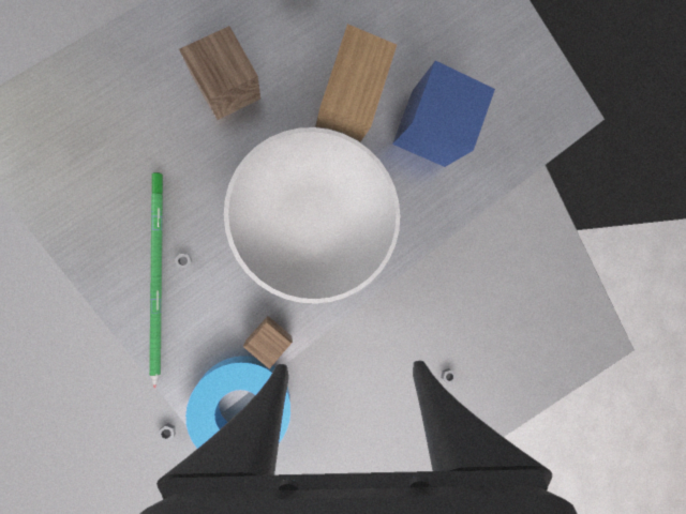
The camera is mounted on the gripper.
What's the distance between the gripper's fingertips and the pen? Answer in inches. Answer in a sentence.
From the end effector fingertips to the pen it is 6.9 inches.
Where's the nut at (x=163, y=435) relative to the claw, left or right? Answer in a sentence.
Measured against the claw, the nut at (x=163, y=435) lies left.
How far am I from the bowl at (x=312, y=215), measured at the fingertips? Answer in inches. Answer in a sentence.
Right now, the bowl is 6.1 inches from the gripper tips.
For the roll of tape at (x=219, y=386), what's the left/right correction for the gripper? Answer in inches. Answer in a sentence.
Measured sideways from the fingers, the position of the roll of tape is 3.4 inches to the left.
